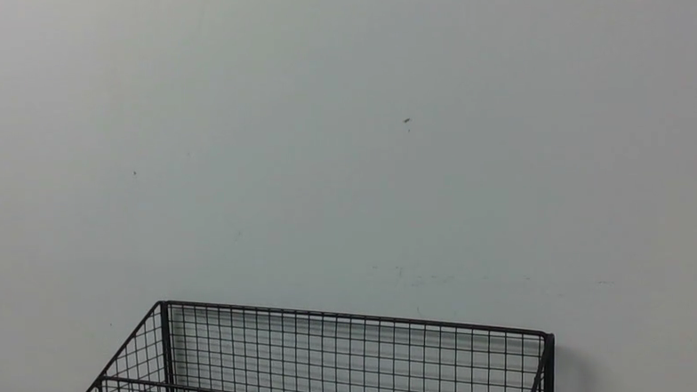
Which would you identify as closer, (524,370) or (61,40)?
(524,370)

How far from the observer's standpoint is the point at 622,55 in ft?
1.861

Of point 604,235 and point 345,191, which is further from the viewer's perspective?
point 345,191

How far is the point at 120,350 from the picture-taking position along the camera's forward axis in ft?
2.450

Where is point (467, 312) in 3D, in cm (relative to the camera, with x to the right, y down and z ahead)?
(9.5, 9.3, 63.5)

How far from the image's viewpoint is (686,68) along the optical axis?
1.809 feet

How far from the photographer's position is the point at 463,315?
2.089 feet

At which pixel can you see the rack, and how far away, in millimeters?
[316, 381], 699 millimeters

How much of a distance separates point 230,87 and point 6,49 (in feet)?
0.819

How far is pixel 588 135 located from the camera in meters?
0.582

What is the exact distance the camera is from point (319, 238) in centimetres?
68.1

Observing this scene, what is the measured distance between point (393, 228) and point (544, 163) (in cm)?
13.2

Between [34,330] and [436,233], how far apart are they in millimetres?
445

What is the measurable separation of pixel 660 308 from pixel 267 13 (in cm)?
38.6

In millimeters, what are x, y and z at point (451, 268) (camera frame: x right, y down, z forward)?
(82, 57, 636)

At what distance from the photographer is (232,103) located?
0.700 metres

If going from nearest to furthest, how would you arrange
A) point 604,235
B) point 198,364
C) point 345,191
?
point 604,235
point 345,191
point 198,364

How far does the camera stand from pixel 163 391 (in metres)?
0.764
